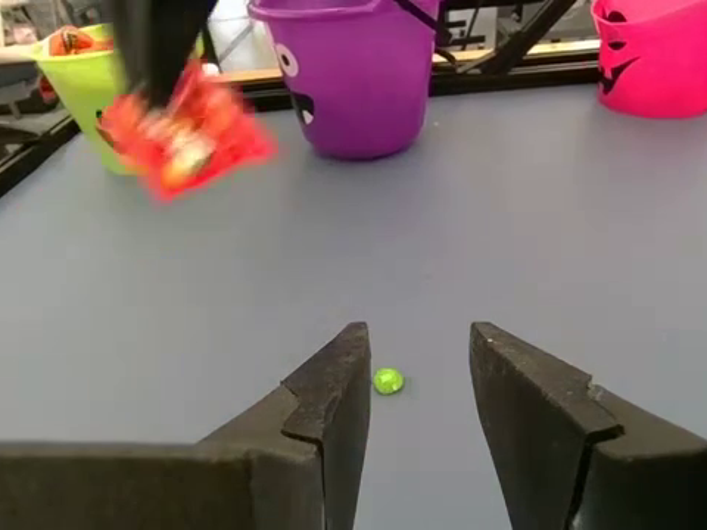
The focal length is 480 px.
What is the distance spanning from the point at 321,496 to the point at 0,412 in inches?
10.80

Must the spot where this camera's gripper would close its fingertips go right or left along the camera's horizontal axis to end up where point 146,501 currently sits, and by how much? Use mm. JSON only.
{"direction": "left", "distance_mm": 31}

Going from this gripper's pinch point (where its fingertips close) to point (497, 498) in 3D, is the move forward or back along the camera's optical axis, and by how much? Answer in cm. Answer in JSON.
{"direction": "forward", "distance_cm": 8.0}

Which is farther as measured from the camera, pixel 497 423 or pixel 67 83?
pixel 67 83

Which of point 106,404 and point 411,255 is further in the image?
point 411,255

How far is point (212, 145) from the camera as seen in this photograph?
0.236m

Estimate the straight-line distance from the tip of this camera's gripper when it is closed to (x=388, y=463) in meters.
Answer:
0.119

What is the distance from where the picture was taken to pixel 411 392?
235 millimetres

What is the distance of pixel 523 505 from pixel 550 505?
12mm

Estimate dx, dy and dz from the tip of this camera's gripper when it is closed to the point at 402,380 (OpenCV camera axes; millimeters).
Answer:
(10, 38, 131)

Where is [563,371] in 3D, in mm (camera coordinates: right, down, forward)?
(35, 18, 77)

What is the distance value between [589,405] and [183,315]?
0.275m

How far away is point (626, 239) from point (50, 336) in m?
0.374

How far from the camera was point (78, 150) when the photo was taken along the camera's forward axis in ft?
1.785

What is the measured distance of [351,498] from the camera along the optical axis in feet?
0.274

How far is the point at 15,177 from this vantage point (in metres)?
0.496

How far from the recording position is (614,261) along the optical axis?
291 mm

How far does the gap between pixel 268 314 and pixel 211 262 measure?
0.077 meters

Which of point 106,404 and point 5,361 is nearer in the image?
point 106,404

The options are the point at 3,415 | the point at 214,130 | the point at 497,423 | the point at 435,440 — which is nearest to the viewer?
the point at 497,423

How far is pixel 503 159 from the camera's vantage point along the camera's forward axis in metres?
0.413

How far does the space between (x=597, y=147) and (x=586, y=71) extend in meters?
0.168

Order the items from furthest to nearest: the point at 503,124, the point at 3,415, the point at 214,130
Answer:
the point at 503,124 → the point at 3,415 → the point at 214,130

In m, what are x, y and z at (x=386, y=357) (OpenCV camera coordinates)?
(0.018, 0.049, 0.256)

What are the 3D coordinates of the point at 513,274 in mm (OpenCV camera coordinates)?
(100, 6, 294)

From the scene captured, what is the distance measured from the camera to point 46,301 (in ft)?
1.093

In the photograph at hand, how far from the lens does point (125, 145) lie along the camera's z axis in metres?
0.229
